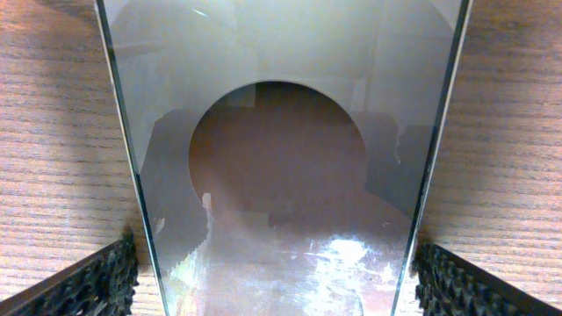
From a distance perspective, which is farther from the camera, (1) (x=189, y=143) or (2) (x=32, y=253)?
(2) (x=32, y=253)

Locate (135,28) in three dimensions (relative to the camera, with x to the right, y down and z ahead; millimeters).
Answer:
(-32, -28, 62)

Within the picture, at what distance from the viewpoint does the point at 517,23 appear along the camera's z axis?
2.64 inches

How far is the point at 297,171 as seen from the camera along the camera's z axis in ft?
0.246

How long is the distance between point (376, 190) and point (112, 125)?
0.074m

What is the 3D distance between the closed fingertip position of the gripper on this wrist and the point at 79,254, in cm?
6.9

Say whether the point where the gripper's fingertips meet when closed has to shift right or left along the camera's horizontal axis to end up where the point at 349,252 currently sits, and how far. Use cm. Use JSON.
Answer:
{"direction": "right", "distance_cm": 2.1}

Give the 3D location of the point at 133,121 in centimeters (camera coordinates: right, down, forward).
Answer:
(-3.7, -0.9, 6.9)

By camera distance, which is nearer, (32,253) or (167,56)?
(167,56)

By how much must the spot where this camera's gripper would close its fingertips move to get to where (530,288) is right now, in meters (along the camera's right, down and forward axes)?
(0.089, 0.012, 0.005)

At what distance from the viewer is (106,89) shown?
0.244ft

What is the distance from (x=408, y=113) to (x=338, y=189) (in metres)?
0.026

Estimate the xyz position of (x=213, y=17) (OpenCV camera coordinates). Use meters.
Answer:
(-0.015, -0.030, 0.060)

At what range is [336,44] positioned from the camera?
0.203 feet

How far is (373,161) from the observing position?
0.240 feet

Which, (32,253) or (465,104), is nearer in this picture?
(465,104)

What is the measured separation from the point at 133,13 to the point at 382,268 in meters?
0.094

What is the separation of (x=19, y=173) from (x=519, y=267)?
0.536ft

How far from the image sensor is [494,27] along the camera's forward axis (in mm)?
67

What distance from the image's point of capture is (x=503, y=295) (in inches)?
2.43

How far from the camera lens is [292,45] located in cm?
6.2

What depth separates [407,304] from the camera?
100 millimetres

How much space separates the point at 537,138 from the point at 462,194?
0.96 inches
